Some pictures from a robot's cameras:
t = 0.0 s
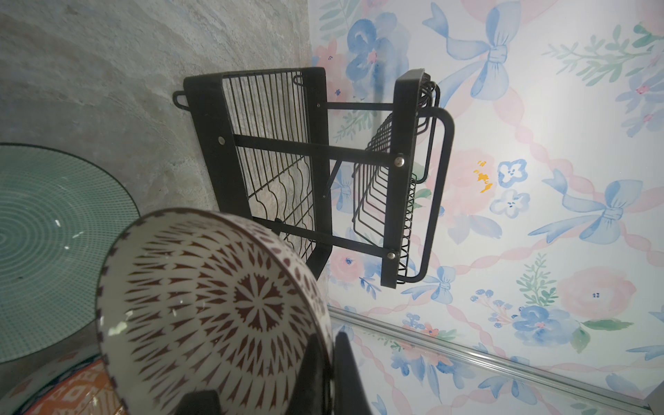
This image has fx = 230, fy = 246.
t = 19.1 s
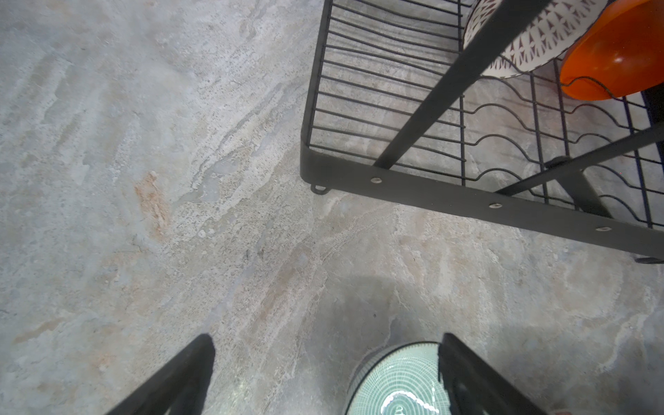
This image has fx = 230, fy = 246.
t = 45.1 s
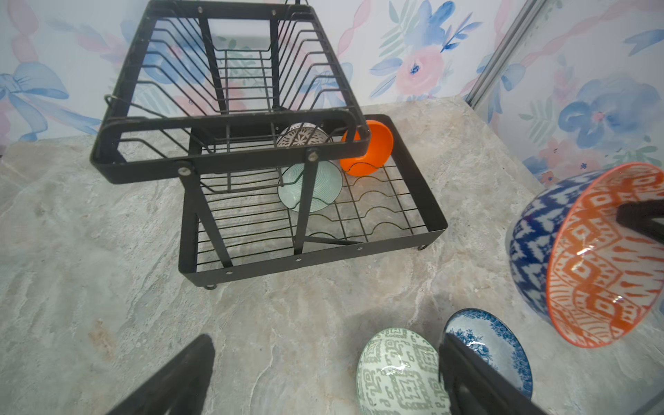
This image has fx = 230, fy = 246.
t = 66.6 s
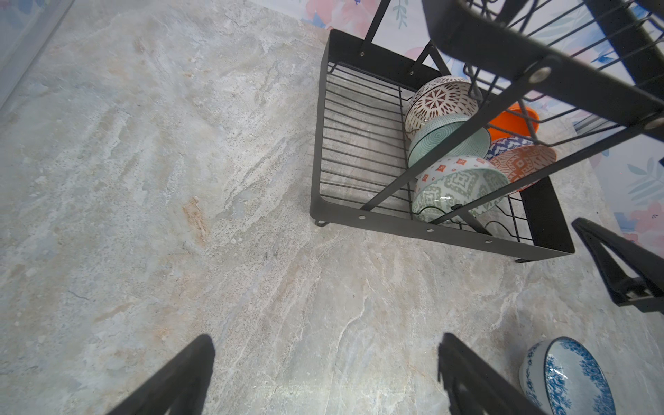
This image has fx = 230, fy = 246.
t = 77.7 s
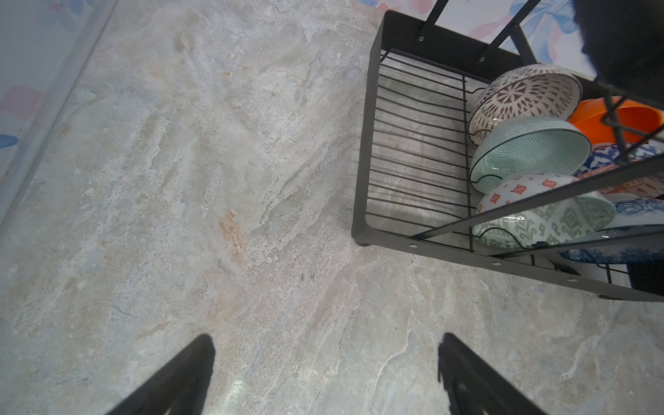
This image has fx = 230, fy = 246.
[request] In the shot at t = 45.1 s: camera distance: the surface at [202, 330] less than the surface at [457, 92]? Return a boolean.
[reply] true
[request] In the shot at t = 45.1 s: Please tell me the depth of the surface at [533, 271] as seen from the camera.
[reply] 14.9 centimeters
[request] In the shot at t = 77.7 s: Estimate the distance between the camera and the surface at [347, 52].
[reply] 35.9 centimeters
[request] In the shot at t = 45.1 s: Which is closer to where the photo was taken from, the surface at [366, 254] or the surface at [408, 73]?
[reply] the surface at [366, 254]
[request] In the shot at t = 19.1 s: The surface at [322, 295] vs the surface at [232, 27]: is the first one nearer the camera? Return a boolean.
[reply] true
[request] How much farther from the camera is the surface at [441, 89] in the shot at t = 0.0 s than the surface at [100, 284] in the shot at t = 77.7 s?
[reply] 25.8 centimeters
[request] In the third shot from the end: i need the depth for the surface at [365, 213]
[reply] 46.0 centimeters
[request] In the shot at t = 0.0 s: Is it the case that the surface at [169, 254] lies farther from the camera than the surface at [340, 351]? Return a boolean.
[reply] true
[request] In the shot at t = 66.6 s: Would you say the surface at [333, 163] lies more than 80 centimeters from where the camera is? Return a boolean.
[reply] false
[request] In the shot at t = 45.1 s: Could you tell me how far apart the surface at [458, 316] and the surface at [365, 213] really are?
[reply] 21.8 centimeters
